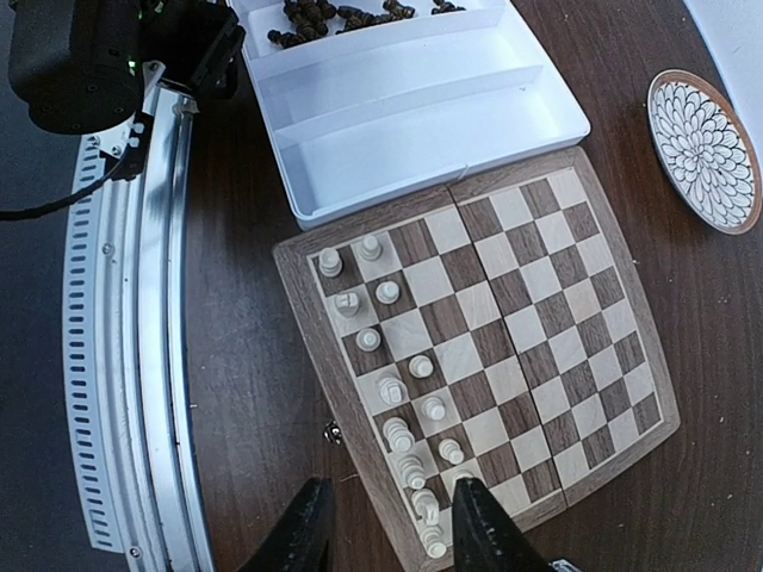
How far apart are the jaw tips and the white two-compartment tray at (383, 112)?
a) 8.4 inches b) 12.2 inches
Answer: b
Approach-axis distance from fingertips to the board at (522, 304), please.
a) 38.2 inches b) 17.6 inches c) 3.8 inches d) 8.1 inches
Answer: d
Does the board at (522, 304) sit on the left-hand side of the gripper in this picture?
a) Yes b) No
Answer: b
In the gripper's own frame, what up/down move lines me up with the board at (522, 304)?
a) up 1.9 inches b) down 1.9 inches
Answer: b
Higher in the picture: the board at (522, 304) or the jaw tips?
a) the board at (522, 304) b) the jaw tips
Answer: a
